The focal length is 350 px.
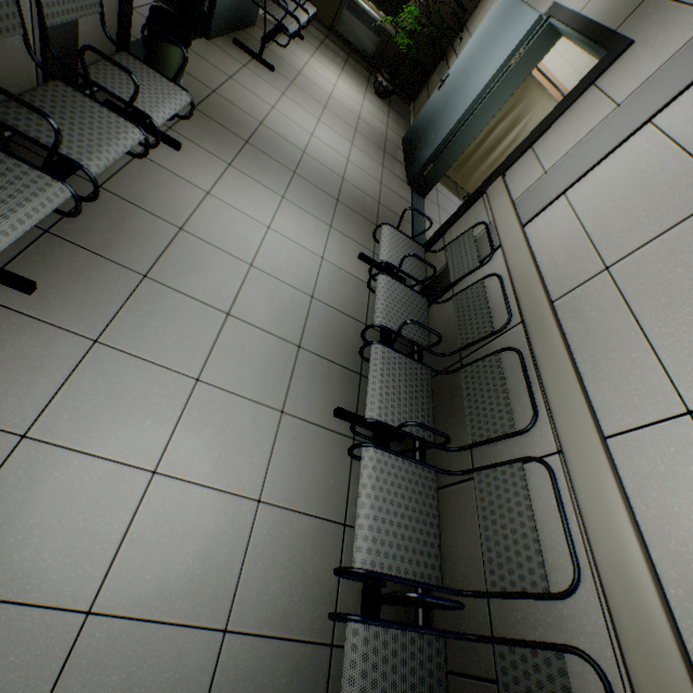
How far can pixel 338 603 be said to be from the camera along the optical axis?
167 cm

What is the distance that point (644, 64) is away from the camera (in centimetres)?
208

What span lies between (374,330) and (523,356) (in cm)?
120

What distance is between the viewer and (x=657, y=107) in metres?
1.84

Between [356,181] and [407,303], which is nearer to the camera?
[407,303]

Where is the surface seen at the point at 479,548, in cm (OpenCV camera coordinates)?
(65, 99, 170)

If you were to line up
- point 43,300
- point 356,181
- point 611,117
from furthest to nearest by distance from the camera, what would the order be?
point 356,181
point 611,117
point 43,300

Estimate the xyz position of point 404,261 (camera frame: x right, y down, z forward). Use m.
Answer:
(0.46, -0.67, 2.75)

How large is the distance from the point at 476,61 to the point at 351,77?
8.63 feet

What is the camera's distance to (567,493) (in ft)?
4.77

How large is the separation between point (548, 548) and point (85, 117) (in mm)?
2964

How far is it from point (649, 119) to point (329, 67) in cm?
541

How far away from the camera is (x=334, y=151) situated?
4.18m

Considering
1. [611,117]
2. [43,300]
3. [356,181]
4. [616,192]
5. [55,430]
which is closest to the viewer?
[55,430]

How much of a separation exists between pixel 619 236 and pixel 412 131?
4555mm

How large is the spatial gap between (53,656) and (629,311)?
2.55 m

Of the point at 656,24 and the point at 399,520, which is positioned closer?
the point at 399,520

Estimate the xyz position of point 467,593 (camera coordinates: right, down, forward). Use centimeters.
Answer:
(52, 106, 148)

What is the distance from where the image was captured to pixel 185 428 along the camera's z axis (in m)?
1.71

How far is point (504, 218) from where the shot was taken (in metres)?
2.59

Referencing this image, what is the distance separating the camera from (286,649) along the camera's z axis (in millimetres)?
1474

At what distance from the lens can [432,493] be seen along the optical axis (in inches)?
67.6
